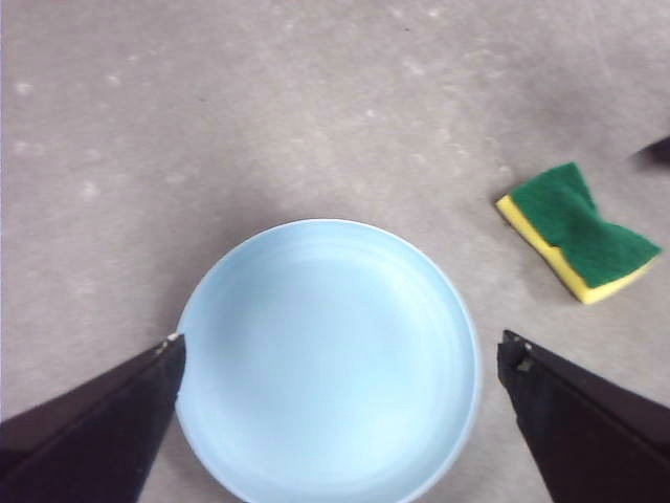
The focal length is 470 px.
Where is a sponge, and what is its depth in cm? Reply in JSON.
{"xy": [597, 256], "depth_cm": 34.9}
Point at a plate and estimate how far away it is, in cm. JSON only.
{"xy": [331, 381], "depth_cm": 33.1}
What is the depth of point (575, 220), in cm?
36.2
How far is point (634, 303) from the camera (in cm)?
37.4
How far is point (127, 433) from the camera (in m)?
0.101
